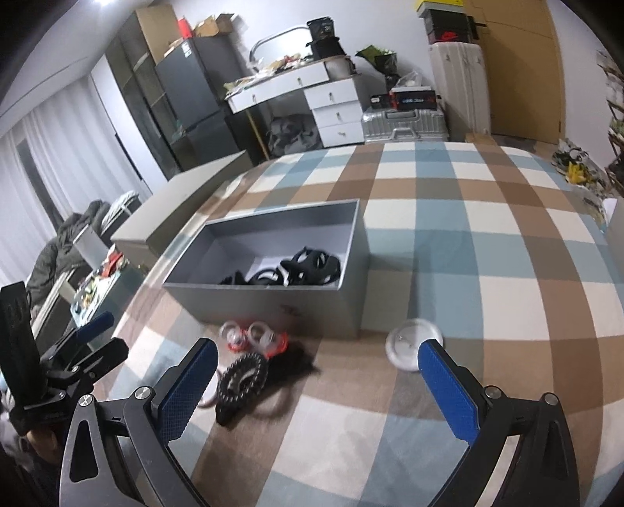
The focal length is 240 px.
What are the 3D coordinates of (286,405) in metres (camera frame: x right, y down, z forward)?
(-0.024, 0.100, 0.158)

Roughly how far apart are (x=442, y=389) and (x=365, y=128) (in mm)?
1394

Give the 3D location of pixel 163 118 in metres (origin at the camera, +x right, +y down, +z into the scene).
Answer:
(-1.595, -1.558, 1.703)

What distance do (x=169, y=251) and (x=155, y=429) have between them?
0.415 metres

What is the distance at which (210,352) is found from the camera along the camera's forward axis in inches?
3.84

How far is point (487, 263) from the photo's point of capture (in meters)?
0.188

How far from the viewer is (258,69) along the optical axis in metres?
1.371

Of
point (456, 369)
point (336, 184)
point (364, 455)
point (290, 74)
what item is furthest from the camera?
point (290, 74)

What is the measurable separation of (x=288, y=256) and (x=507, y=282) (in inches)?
8.98

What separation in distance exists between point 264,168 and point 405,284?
0.459m

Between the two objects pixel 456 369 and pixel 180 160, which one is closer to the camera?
pixel 456 369

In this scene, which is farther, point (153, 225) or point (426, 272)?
point (153, 225)

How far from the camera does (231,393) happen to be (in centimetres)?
16.9

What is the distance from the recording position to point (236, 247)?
0.925 feet

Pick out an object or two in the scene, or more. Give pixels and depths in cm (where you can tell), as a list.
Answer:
- black beaded bracelet (242, 376)
- open grey box (273, 308): 16.9 cm

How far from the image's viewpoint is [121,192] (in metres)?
2.219

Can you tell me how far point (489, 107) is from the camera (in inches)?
35.17

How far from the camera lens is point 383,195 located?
0.311 m
